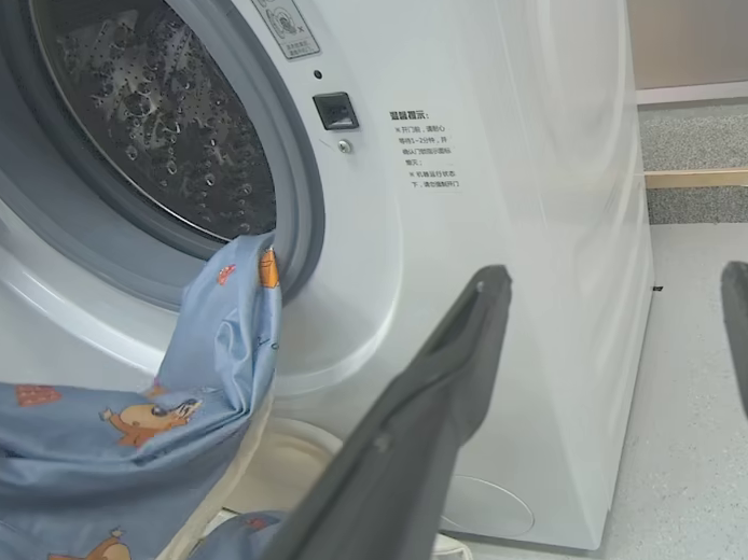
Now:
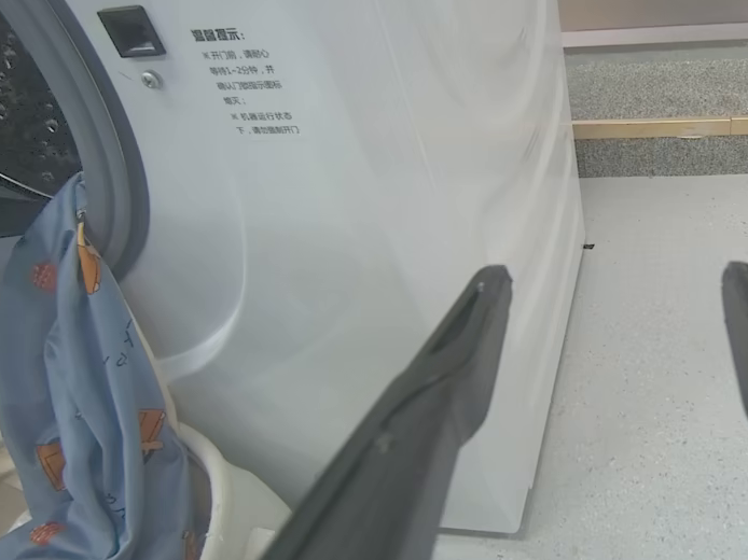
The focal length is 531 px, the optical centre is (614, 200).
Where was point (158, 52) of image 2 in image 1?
[354, 125]
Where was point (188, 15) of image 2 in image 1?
[384, 99]
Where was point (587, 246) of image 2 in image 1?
[657, 288]
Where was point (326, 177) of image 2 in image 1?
[472, 219]
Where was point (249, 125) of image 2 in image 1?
[421, 180]
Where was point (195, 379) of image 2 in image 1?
[337, 390]
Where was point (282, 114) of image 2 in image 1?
[448, 172]
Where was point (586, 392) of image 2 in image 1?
[659, 425]
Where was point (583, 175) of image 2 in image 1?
[652, 221]
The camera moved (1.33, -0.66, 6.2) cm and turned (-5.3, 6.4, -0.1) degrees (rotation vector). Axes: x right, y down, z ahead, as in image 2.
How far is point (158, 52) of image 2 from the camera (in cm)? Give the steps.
Same point in image 1: (354, 125)
Lens distortion: too large to triangulate
Depth by eye ≈ 23.2 cm
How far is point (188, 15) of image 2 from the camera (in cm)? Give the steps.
Same point in image 1: (384, 99)
Lens distortion: too large to triangulate
Depth by eye ≈ 20.3 cm
